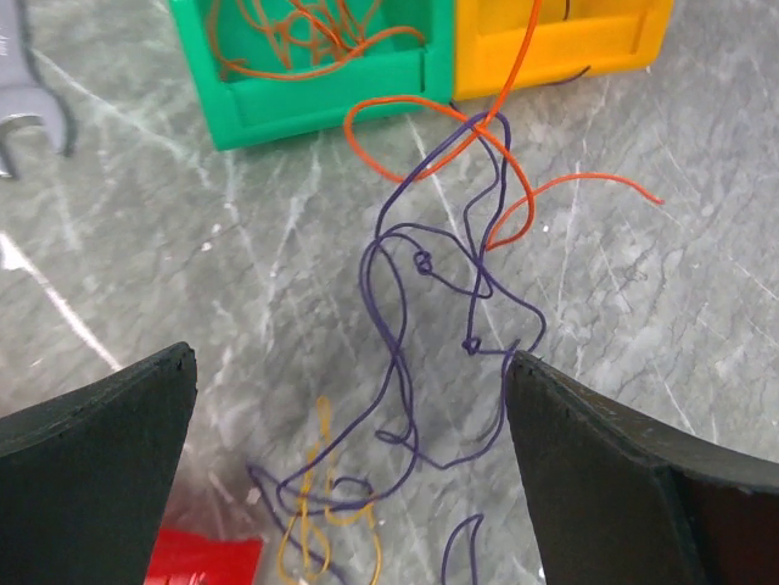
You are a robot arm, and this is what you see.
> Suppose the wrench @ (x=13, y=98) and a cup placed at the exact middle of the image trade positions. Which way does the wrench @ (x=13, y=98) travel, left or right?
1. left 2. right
2.
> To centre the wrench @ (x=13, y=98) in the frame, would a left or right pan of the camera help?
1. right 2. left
2.
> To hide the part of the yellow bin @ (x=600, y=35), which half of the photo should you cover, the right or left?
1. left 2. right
2.
